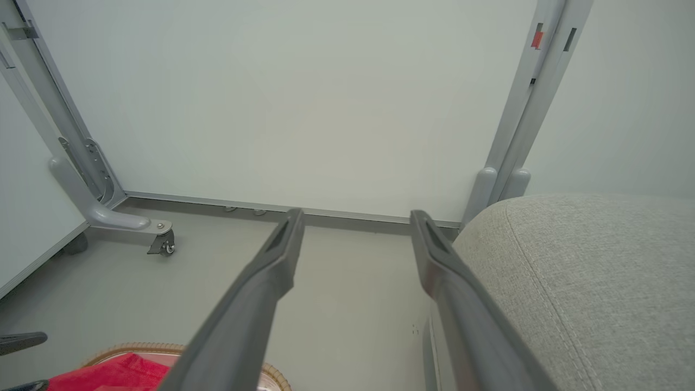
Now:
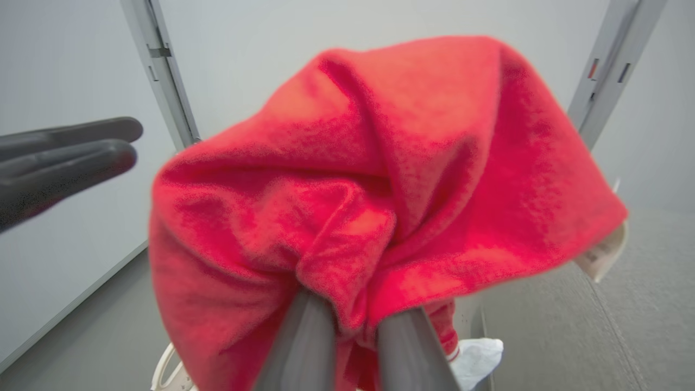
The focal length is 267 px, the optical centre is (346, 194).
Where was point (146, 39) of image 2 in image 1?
[2, 16]
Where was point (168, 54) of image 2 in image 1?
[35, 35]
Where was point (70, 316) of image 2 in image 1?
out of view
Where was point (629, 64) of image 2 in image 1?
[574, 29]
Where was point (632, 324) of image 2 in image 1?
[614, 370]
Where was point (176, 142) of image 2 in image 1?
[52, 145]
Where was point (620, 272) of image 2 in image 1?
[591, 288]
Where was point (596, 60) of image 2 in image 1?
[540, 24]
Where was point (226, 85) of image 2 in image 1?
[112, 70]
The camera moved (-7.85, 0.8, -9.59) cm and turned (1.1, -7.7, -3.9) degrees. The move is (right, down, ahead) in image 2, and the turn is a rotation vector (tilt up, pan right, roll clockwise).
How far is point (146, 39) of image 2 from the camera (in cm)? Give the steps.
Match in image 1: (2, 16)
Lens distortion: too large to triangulate
Depth ~ 60.0 cm
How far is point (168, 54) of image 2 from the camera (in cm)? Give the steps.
Match in image 1: (35, 35)
Lens distortion: too large to triangulate
Depth ~ 68.1 cm
